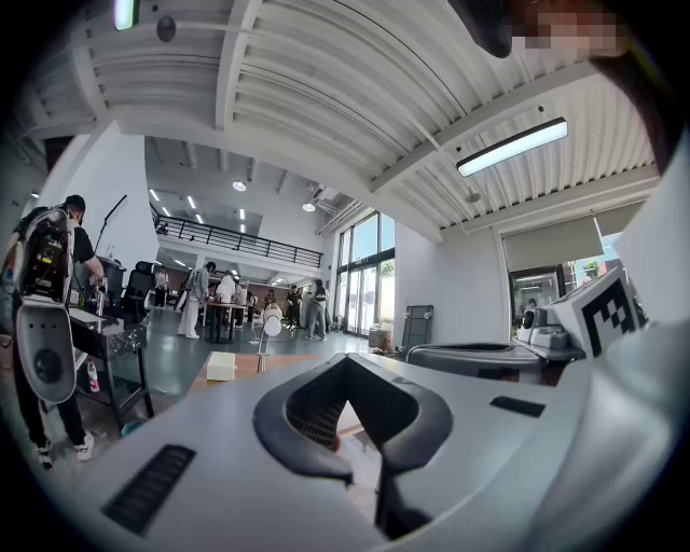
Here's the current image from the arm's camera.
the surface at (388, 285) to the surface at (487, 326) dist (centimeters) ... 280.4
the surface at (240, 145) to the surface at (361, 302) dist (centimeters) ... 506.8
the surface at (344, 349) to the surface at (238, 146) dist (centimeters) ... 405.5
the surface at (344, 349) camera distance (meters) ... 3.629
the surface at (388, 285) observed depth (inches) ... 183.1
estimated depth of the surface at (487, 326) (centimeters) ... 213.6
